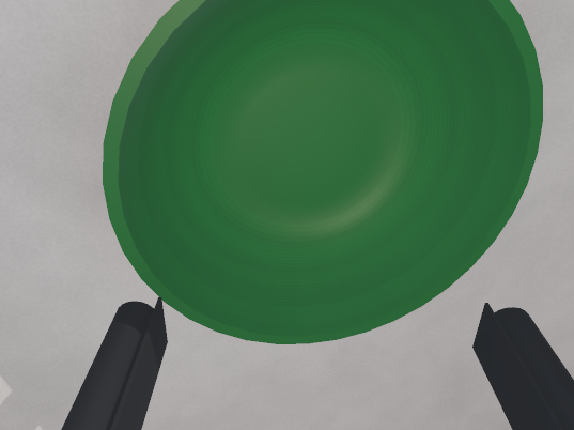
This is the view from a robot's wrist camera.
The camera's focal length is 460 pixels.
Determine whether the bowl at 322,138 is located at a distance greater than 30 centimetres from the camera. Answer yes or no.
No.
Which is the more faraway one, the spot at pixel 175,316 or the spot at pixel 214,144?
The spot at pixel 175,316.
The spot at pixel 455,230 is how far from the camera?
~13.0 centimetres.
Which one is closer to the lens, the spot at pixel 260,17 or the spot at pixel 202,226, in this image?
The spot at pixel 260,17.
